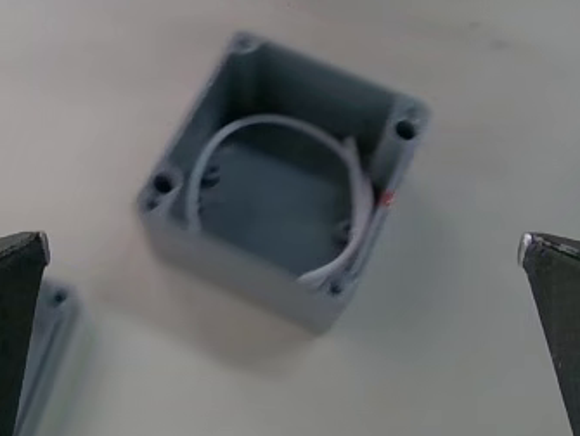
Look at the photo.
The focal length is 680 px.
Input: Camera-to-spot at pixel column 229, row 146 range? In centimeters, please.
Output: 26.0
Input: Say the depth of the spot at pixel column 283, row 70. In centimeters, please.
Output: 23.8
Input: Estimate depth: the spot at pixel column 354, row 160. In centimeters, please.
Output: 24.2
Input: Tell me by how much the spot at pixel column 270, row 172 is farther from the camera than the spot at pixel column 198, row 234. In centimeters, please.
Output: 3.9
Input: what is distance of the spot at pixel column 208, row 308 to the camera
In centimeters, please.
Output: 24.5
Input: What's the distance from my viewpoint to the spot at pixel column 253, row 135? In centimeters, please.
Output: 26.0
